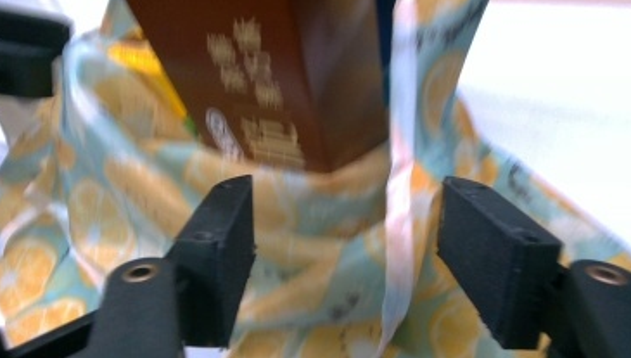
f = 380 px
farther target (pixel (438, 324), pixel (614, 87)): pixel (614, 87)
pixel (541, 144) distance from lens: 236 millimeters
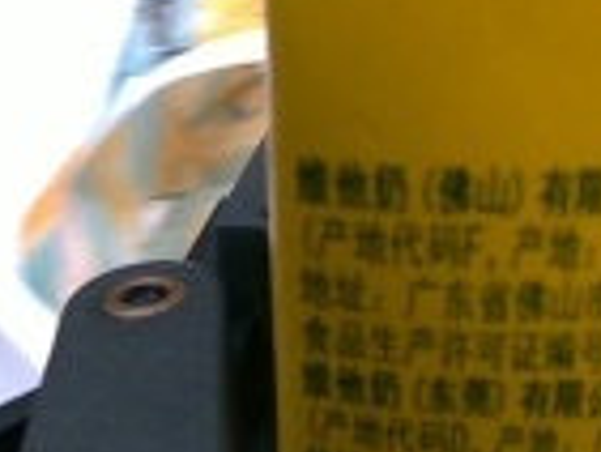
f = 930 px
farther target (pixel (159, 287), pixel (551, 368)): pixel (159, 287)
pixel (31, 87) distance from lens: 337 millimeters
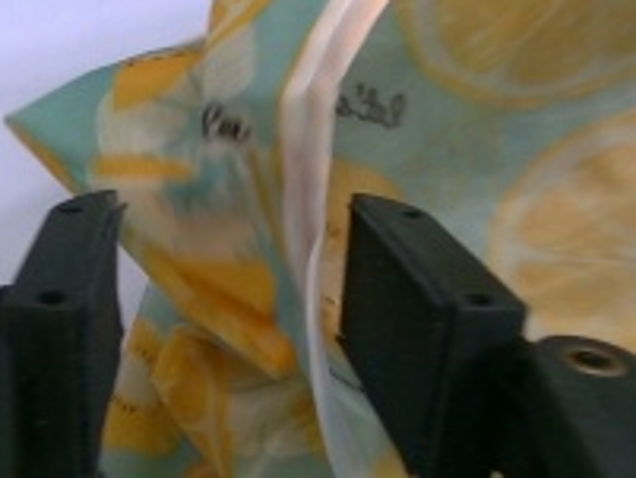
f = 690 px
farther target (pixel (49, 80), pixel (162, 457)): pixel (49, 80)
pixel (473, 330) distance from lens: 80 millimeters
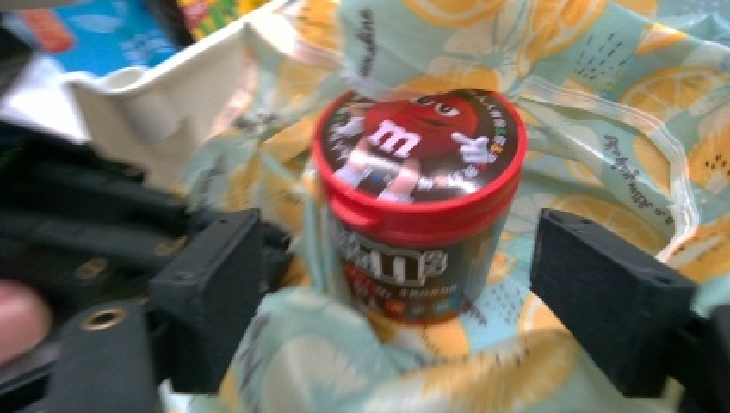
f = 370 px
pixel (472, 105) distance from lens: 112 millimeters
